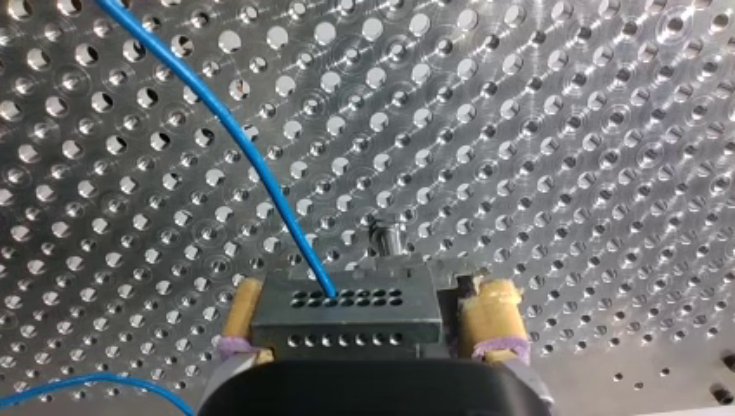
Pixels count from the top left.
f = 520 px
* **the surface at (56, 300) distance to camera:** 28 cm
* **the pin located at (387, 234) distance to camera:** 26 cm
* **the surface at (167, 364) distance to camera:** 30 cm
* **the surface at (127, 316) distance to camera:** 29 cm
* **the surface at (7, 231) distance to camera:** 26 cm
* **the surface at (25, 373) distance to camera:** 30 cm
